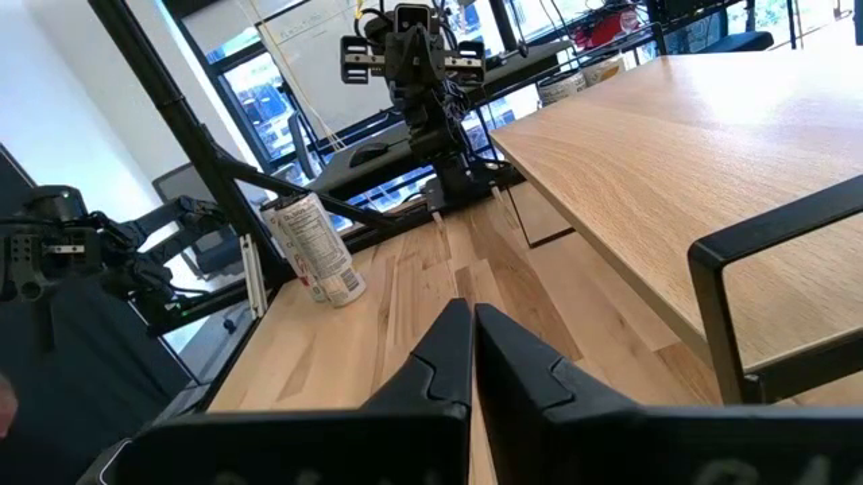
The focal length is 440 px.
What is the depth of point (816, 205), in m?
0.116
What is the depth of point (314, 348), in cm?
52.3
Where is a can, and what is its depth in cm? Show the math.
Pixel: (304, 217)
Edges: (291, 198), (352, 300)
Size in the image = √((352 - 291)² + (300 - 198)²) = 119 px
Real size ≈ 15.6 cm
Distance from the camera = focal length · real size / size in the image = 440 · 15.6 / 119 = 57.7 cm
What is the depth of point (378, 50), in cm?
58.5
